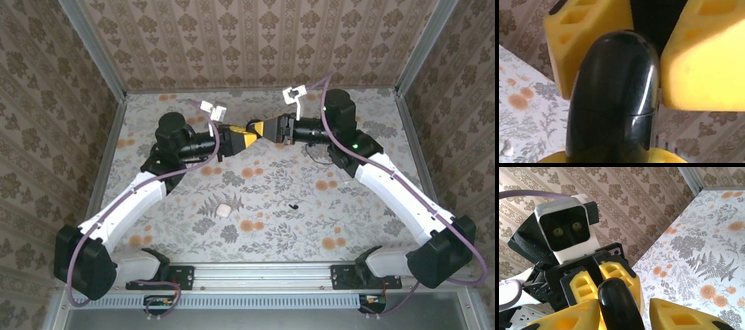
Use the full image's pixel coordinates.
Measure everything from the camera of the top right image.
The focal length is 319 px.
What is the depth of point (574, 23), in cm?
12.2
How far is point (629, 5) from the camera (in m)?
0.142
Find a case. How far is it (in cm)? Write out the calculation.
Position in the image: (611, 122)
Edges: (569, 113), (651, 127)
Apparent size = √((651 − 569)² + (127 − 113)²) = 83 px
True size ≈ 1.9 cm
Depth = focal length × true size / apparent size = 319 × 1.9 / 83 = 7.3 cm
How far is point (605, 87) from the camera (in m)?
0.070
